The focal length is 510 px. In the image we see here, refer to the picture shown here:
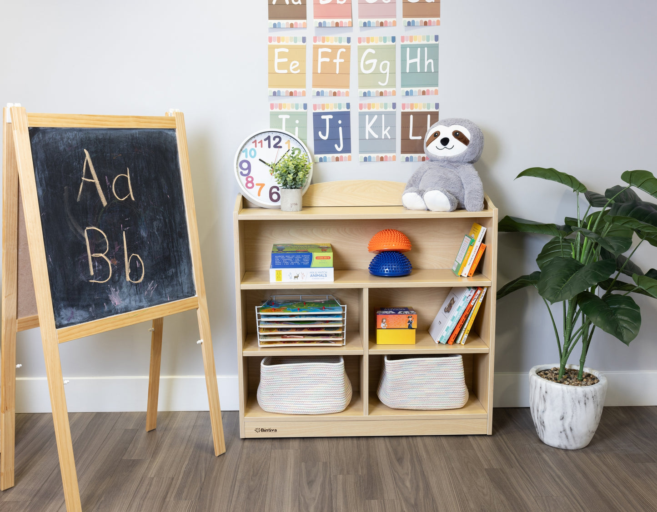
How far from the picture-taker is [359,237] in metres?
2.23

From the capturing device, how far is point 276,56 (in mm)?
2107

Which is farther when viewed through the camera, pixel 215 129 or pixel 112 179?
pixel 215 129

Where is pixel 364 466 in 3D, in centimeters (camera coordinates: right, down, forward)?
(13, 78, 188)

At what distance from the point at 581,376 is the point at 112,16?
94.3 inches

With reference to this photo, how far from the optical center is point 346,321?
2307mm

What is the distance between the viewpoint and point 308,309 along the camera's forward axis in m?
2.07

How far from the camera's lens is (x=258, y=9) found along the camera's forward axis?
208 cm

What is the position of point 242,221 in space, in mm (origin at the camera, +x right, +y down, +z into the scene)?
(-361, -143, 2115)

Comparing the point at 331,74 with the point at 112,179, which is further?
the point at 331,74

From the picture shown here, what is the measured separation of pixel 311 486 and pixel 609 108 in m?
1.97

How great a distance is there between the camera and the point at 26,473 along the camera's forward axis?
1851 millimetres

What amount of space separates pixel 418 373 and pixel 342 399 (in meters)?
0.33

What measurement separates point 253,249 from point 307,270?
13.6 inches

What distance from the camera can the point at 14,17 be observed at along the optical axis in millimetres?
2066

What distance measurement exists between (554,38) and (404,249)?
1.10 meters

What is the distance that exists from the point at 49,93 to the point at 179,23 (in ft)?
2.02

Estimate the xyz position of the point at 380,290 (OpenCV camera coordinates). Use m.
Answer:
(0.23, 0.15, 2.27)

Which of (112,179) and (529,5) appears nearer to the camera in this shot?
(112,179)

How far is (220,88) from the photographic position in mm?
2133

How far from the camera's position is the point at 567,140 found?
86.5 inches
